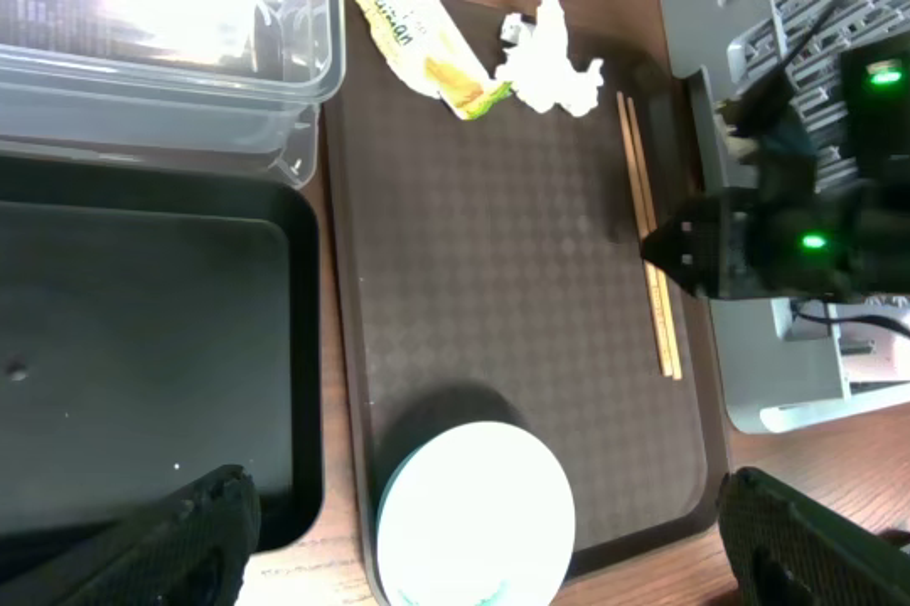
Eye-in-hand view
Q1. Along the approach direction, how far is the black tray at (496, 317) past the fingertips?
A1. approx. 262 millimeters

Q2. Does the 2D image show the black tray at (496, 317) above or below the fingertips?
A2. above

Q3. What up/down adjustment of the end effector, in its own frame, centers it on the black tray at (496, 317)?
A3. 101 millimeters down

